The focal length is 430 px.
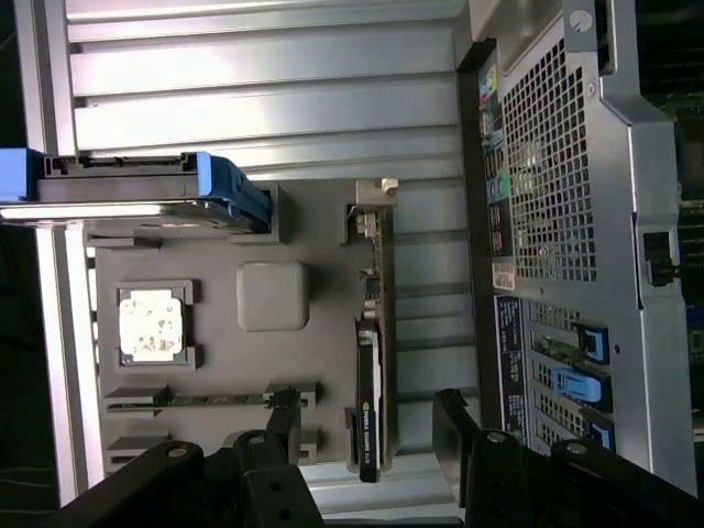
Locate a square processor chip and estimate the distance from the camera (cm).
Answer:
(151, 327), 30.1 cm

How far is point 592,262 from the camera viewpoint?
0.19 metres

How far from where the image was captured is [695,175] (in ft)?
1.00

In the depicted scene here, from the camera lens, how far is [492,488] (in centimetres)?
8.3

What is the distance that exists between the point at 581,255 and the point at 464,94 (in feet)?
0.54

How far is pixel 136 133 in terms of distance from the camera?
321 millimetres

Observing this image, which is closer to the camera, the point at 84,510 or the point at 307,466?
the point at 84,510

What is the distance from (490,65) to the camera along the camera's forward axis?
0.924 feet

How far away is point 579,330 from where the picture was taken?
19.8cm

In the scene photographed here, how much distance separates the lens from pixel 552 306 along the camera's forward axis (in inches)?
9.22

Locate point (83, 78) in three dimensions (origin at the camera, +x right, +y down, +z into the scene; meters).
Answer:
(-0.200, -0.143, 0.320)

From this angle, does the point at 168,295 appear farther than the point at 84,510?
Yes

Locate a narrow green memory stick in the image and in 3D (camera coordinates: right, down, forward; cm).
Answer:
(204, 398), at (-10.4, 9.2, 30.7)

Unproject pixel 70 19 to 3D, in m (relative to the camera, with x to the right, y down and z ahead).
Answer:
(-0.209, -0.187, 0.320)

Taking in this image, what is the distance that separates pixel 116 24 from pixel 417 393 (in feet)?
1.17

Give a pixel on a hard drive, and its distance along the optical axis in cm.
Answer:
(143, 193), 16.7 cm

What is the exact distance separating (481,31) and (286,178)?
6.32 inches

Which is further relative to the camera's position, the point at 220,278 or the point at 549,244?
the point at 220,278

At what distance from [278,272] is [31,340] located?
1263 mm

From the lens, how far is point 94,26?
12.57 inches
